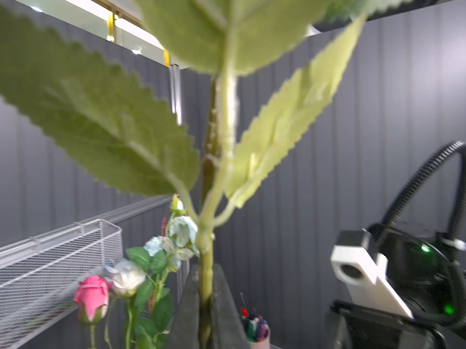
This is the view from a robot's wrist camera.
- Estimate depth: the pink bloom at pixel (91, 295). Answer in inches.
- 13.1 inches.
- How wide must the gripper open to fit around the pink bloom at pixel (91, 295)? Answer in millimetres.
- 49 millimetres.
